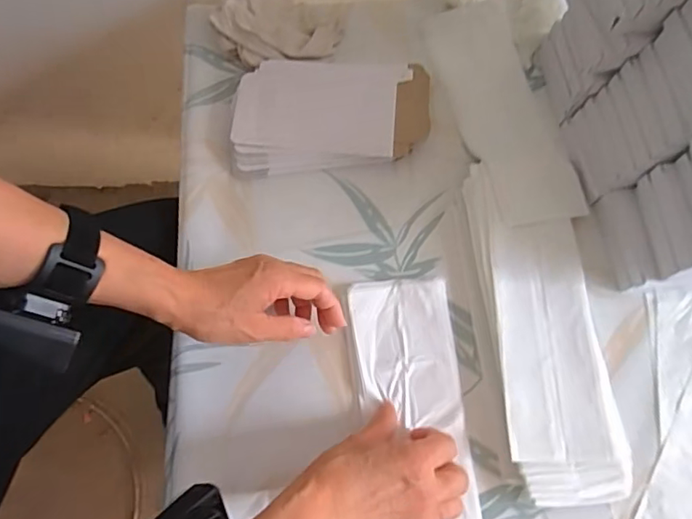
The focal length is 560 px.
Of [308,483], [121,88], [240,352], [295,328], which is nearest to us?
[308,483]

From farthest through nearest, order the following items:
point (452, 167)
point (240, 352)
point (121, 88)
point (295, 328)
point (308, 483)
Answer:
point (121, 88)
point (452, 167)
point (240, 352)
point (295, 328)
point (308, 483)

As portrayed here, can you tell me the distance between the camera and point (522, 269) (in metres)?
0.490

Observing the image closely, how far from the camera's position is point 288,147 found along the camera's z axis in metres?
0.519

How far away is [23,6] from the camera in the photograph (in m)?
0.622

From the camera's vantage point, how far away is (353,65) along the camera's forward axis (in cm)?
56.2

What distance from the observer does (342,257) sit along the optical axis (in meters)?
0.510

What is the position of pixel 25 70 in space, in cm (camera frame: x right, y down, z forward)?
(-42.8, -25.2, 70.7)

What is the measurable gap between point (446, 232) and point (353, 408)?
0.178 metres

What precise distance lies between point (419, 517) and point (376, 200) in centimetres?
26.5

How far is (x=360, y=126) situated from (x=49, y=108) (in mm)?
507

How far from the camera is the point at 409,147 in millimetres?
529

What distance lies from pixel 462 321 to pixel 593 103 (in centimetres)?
23.1

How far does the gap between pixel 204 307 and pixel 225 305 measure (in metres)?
0.015

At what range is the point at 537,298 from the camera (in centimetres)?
48.4

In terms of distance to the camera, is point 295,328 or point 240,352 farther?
point 240,352

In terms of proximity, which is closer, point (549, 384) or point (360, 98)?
point (549, 384)

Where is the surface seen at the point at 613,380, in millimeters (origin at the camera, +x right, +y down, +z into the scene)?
(219, 98, 484)

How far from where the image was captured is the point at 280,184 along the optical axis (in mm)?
530

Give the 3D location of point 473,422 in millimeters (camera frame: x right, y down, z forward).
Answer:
(101, 130, 467)

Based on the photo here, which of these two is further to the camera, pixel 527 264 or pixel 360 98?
pixel 360 98

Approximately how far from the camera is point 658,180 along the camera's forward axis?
466 millimetres

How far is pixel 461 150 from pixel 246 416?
1.020 ft
